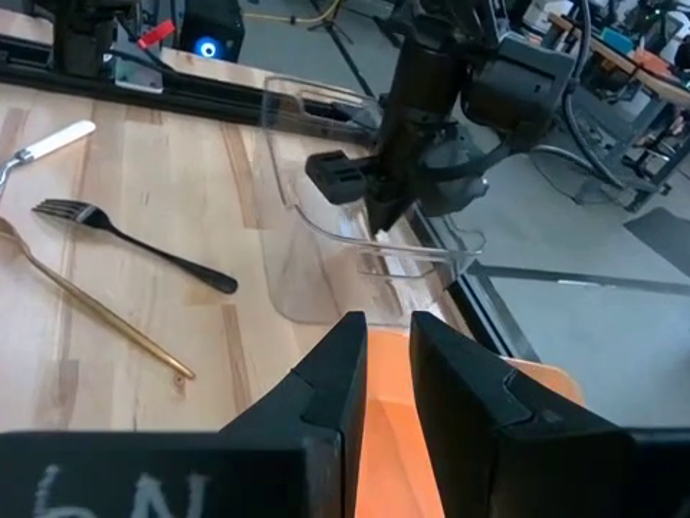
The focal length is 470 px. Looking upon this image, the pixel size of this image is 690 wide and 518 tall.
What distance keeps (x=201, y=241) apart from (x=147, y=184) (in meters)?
0.09

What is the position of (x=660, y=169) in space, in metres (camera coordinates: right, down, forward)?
(2.182, -0.621, 3.121)

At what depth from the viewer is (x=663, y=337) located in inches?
86.37

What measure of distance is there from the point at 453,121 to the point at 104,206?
0.32 metres

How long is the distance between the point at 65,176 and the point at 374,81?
3214 mm

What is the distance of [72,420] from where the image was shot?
0.28 metres

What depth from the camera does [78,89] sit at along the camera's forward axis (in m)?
0.53

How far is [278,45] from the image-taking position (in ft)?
10.77

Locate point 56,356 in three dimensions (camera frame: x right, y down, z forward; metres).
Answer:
(-0.189, 0.063, 0.307)

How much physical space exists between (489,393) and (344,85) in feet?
10.85

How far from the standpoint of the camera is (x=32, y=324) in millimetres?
318

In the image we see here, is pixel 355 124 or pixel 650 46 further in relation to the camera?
pixel 650 46

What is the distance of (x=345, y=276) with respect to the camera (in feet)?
1.18

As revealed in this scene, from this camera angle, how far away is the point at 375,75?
137.22 inches

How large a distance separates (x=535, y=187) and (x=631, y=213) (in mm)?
808

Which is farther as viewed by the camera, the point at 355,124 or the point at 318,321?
the point at 355,124

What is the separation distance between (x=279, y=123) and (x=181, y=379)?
0.41m

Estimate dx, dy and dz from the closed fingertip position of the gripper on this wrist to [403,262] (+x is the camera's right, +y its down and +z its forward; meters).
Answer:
(0.031, -0.014, 0.242)

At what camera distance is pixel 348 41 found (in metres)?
3.92

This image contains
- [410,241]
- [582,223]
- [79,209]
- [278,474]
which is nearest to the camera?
[278,474]

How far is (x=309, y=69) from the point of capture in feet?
10.29

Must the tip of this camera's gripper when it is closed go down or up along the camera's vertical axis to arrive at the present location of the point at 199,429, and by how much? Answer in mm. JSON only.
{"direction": "down", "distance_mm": 93}

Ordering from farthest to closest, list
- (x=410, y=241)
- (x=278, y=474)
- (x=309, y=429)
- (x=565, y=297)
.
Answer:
(x=565, y=297) > (x=410, y=241) > (x=309, y=429) > (x=278, y=474)

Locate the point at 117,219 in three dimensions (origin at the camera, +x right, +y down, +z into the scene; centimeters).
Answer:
(-20.2, -3.5, 41.5)

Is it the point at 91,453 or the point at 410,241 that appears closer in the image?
the point at 91,453

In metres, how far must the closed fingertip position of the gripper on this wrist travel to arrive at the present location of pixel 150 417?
0.25

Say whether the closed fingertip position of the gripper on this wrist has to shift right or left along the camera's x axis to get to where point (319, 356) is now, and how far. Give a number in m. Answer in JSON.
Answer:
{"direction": "left", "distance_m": 0.018}
